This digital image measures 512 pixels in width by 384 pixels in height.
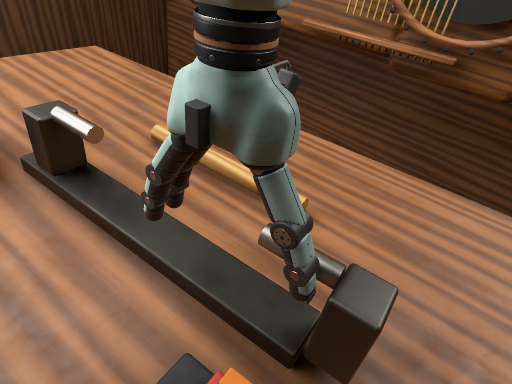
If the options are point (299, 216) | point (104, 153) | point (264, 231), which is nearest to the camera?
point (299, 216)

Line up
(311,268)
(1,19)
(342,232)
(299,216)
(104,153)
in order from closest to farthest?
(299,216), (311,268), (342,232), (104,153), (1,19)

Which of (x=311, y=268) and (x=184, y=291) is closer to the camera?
(x=311, y=268)

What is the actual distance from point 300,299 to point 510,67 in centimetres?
156.5

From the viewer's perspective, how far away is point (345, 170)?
736 millimetres

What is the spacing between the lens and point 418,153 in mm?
2321

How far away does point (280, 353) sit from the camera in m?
0.36

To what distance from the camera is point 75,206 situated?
517mm

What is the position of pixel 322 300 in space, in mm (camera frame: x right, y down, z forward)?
(89, 144, 451)

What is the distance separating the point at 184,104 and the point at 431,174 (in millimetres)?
2433

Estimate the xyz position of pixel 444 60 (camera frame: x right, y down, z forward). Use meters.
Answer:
(0.785, -0.548, 1.411)

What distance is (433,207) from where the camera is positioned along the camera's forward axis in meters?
0.67

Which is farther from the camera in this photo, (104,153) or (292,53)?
(292,53)

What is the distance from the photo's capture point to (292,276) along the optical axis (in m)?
0.29

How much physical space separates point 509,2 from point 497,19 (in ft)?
0.20

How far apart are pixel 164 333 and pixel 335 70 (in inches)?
93.03

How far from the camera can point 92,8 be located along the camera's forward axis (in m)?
2.51

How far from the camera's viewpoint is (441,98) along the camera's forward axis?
2.10 m

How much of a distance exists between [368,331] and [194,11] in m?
0.28

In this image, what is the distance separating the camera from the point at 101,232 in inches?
19.48

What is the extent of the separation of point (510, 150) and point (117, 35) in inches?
115.41

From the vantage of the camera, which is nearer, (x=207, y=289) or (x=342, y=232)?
(x=207, y=289)

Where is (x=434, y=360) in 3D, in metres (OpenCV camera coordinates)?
(0.212, 0.200, 0.403)
